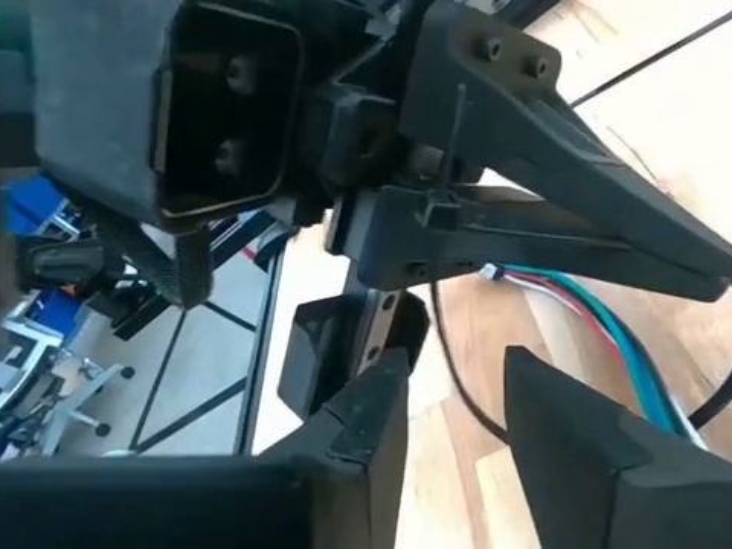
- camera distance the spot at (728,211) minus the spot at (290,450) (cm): 11.7
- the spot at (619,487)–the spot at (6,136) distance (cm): 15.9
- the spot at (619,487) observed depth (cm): 5.6
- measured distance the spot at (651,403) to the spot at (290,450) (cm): 13.2
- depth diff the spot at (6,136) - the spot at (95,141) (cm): 3.3
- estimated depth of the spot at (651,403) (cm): 14.7
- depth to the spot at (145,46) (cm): 9.2
